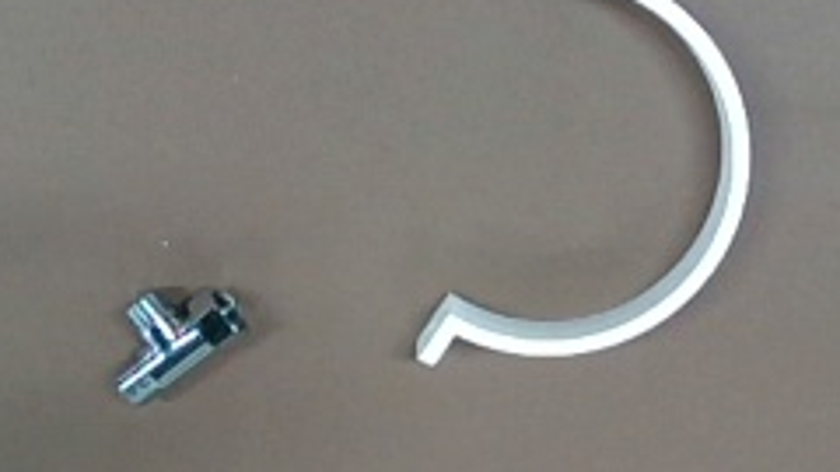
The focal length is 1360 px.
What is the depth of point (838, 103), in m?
0.555
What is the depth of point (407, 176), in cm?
56.1
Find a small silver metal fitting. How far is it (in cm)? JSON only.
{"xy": [180, 337], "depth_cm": 55.5}
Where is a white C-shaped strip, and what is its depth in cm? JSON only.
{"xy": [460, 319], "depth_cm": 55.8}
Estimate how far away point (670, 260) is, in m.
0.566
